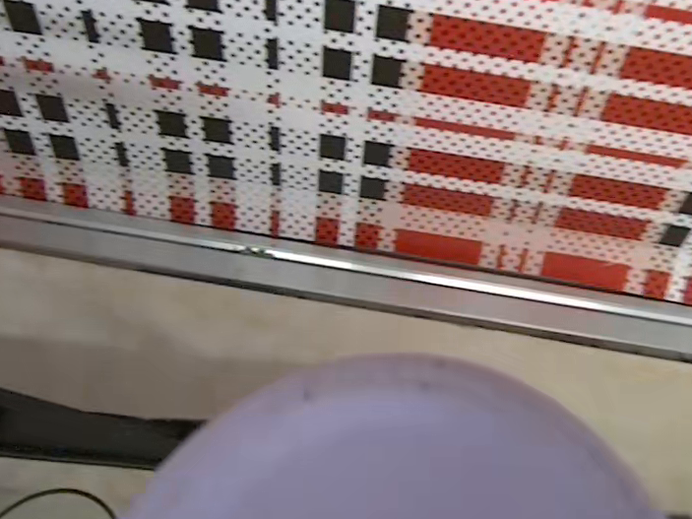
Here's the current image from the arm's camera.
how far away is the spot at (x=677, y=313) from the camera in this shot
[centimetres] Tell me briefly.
Maybe 49.1 cm.
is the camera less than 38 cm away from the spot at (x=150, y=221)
No.
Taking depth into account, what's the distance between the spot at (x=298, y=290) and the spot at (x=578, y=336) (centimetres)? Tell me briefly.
Best guess: 20.2 cm.
